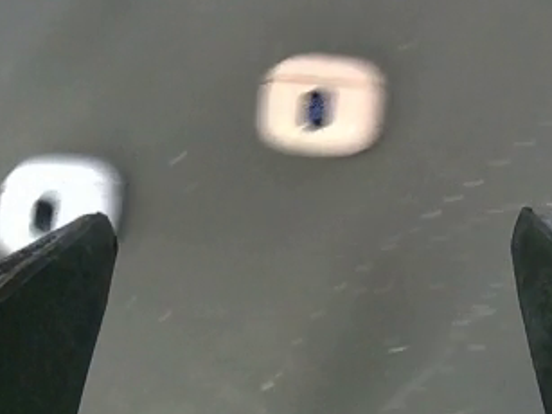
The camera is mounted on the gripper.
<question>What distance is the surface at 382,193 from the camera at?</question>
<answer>32.0 cm or so.</answer>
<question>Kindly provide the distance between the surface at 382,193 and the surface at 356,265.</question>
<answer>About 3.4 cm, straight-line.</answer>
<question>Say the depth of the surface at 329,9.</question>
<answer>I'd say 34.3 cm.</answer>
